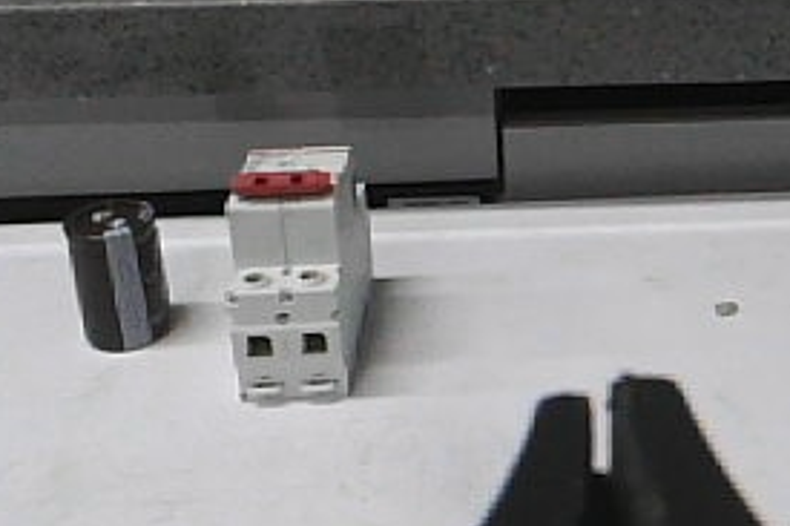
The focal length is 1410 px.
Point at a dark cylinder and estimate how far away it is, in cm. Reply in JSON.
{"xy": [110, 237], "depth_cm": 47.8}
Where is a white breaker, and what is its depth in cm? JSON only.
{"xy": [297, 300], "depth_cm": 44.4}
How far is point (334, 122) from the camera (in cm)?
56.8
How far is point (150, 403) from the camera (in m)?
0.466
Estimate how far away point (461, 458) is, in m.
0.435
